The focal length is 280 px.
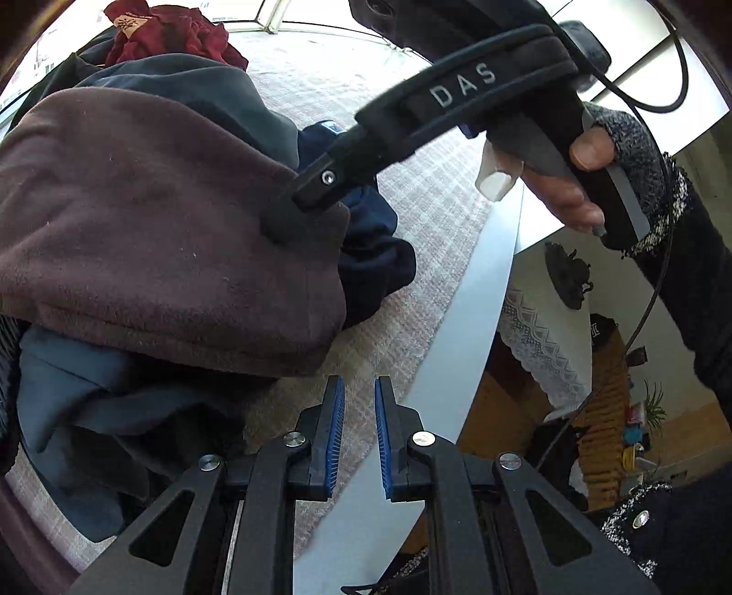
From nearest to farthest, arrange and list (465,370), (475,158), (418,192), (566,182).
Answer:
(566,182)
(465,370)
(418,192)
(475,158)

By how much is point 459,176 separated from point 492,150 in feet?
1.093

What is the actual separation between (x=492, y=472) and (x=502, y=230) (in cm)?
42.4

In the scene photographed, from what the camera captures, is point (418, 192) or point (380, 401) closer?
point (380, 401)

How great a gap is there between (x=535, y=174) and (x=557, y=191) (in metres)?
0.015

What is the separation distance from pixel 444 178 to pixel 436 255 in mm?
163

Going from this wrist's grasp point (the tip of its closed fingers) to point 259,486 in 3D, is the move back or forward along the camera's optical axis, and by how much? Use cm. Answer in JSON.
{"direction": "back", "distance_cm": 7.2}

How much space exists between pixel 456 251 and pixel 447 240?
1.6cm

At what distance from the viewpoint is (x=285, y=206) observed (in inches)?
4.85

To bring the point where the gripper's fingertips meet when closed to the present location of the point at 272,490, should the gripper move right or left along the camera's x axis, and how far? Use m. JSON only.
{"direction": "left", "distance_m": 0.022}

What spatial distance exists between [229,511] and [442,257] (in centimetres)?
29.4

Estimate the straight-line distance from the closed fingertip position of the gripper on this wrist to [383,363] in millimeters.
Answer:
88

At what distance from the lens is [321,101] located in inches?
12.96

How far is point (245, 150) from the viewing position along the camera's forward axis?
0.379 feet

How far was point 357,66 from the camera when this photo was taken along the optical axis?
46.3 cm

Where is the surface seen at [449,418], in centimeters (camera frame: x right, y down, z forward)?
(7.8, 9.8, 22.9)

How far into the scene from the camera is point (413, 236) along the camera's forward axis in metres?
0.289

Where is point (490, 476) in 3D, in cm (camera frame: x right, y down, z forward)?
(3.8, 4.9, 6.6)

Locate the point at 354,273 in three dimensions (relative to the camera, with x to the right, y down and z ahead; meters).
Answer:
(-0.005, -0.023, 0.187)

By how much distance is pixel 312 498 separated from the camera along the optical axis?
0.066 m

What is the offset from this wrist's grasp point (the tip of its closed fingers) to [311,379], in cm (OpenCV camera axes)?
(-3.4, 1.3, 5.5)

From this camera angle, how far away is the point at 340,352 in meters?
0.203

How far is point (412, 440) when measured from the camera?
7.9 cm

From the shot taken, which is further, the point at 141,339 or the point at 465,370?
the point at 465,370

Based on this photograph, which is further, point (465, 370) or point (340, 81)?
point (340, 81)

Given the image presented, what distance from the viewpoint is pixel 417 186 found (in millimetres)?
332

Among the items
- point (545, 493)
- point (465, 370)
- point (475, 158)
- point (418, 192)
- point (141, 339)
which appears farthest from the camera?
point (475, 158)
